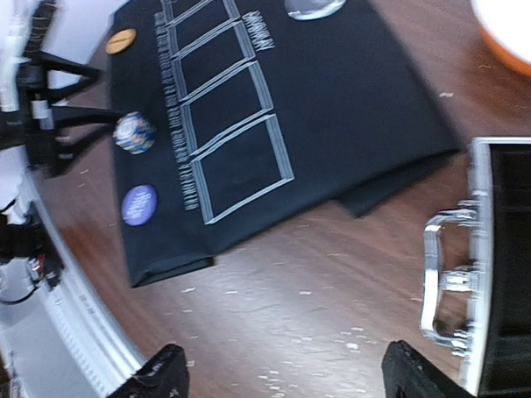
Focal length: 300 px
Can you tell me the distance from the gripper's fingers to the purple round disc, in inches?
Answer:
11.1 in.
